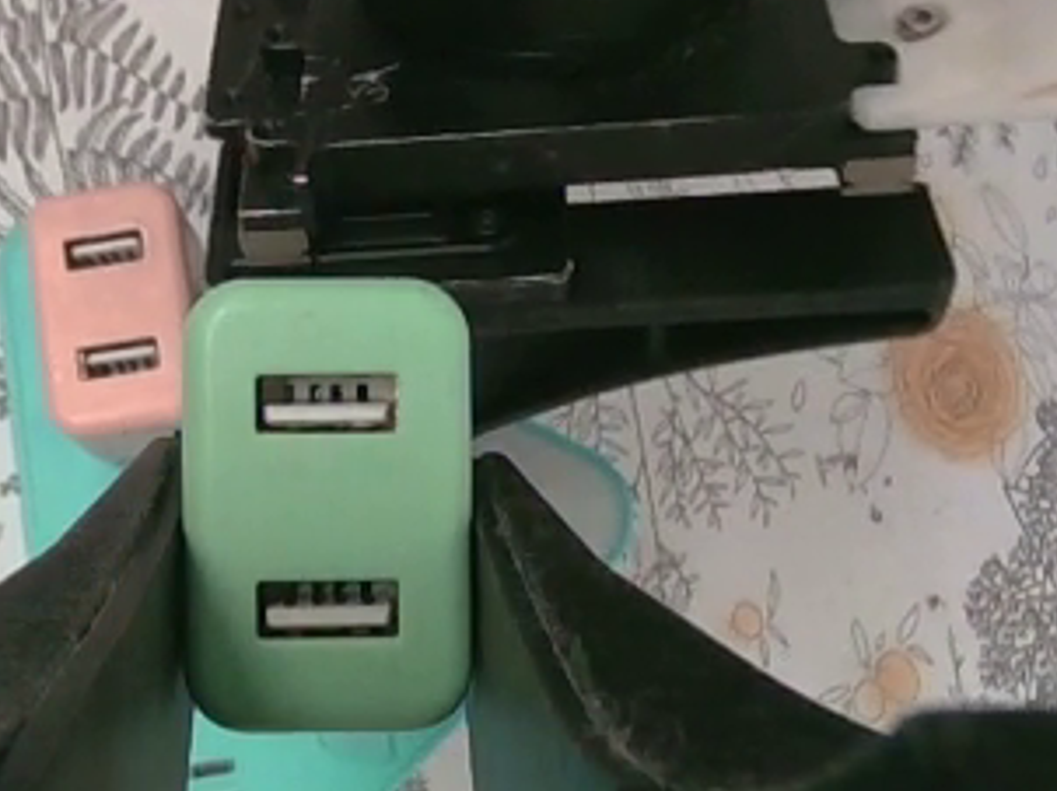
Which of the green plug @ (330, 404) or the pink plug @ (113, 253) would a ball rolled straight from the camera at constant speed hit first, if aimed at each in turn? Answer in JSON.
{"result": "the green plug"}
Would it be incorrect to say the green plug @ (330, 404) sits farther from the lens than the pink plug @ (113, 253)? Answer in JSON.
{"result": "yes"}
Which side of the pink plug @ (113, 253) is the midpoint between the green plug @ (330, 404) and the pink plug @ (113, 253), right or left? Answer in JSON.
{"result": "right"}
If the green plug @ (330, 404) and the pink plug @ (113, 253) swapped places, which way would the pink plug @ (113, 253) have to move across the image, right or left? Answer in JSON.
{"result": "right"}
